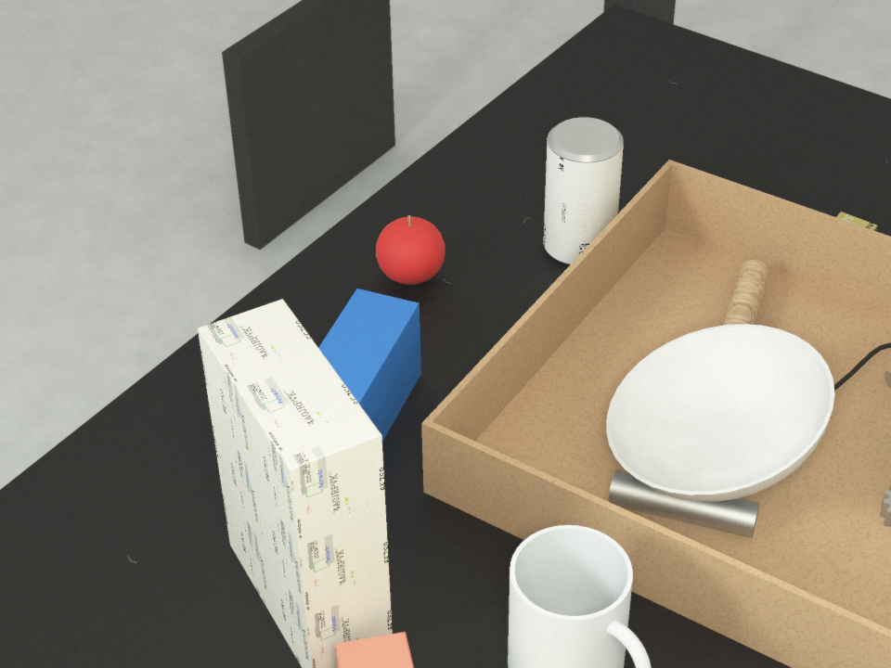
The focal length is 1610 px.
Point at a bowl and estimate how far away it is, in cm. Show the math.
Pixel: (721, 412)
Opposite edges: (610, 445), (832, 381)
Size in the image = sqrt((832 - 610)^2 + (445 - 381)^2) = 231 px
Actual size ≈ 17.0 cm
Depth = focal length * actual size / size in the image = 1610 * 17.0 / 231 = 118.5 cm
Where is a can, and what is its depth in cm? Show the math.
Pixel: (580, 185)
Opposite edges: (546, 189), (619, 192)
Size in the image = sqrt((619 - 546)^2 + (192 - 189)^2) = 73 px
Actual size ≈ 6.4 cm
Depth = focal length * actual size / size in the image = 1610 * 6.4 / 73 = 141.2 cm
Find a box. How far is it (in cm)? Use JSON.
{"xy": [299, 481], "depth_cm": 98.3}
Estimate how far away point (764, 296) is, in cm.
142.0
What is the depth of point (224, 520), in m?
1.233
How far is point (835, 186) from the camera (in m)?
1.545
